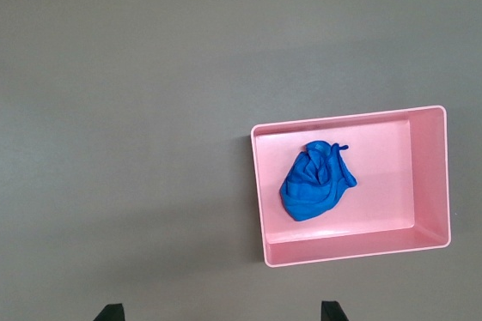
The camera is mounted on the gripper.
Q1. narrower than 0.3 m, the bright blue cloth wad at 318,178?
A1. Yep

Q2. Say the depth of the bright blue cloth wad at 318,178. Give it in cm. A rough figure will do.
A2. The camera is 61 cm from the bright blue cloth wad at 318,178.

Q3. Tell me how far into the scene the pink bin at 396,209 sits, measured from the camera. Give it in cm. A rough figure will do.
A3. That's 65 cm.

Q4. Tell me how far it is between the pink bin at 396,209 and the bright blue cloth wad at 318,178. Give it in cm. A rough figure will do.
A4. 18 cm or so.

